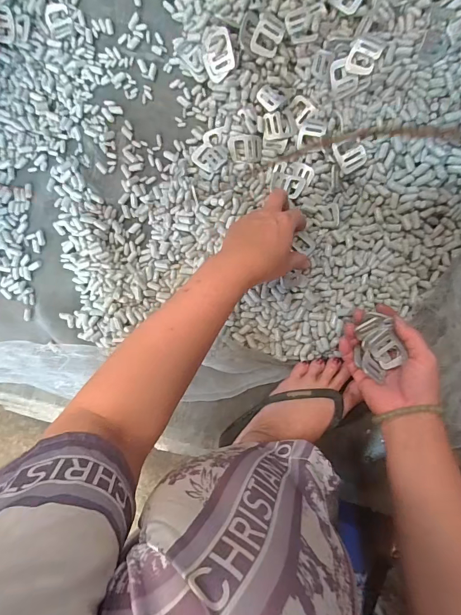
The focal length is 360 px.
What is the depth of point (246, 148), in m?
0.475
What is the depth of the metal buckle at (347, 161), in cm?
44.0
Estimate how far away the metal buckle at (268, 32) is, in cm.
44.6
